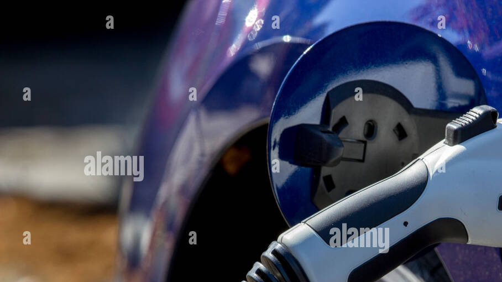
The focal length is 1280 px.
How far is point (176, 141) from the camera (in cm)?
107.1
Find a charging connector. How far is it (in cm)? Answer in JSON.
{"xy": [424, 214], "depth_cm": 72.5}
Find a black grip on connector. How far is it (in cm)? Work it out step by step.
Location: (373, 201)
Edge pixels: (313, 229), (428, 176)
Size in pixels = sqrt((428 - 313)^2 + (229 - 176)^2) = 127 px
True size: about 7.2 cm
Distance = focal length * true size / size in pixels = 1280 * 7.2 / 127 = 72.6 cm
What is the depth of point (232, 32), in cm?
101.9
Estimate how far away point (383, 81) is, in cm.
78.8
